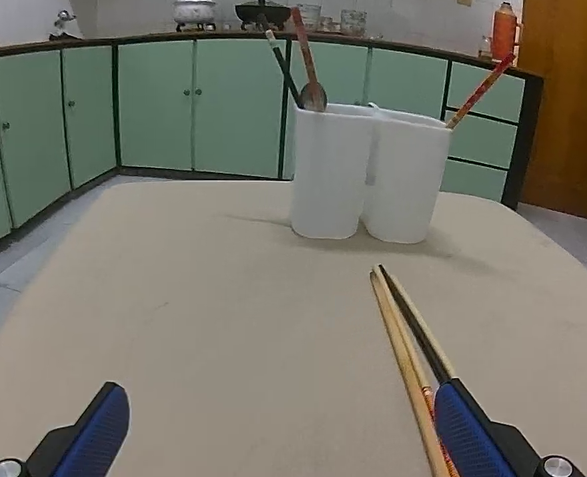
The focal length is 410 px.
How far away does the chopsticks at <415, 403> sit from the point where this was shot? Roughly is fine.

0.21 m

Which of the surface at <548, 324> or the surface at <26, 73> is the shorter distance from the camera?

The surface at <548, 324>

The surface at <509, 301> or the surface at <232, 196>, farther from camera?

The surface at <232, 196>

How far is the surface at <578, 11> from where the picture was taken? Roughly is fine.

1.73 m

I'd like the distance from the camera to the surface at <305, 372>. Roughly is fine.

0.23 m

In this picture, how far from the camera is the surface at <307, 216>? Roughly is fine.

0.39 m

